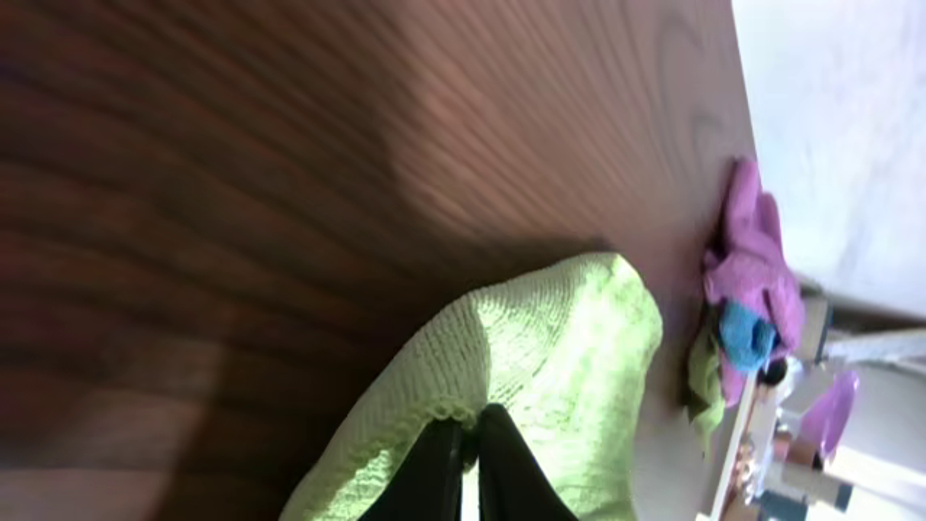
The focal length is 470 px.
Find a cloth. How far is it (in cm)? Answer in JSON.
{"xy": [747, 333], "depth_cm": 47.6}
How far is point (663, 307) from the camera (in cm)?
38.6
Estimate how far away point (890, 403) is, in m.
2.415
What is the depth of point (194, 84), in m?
0.088
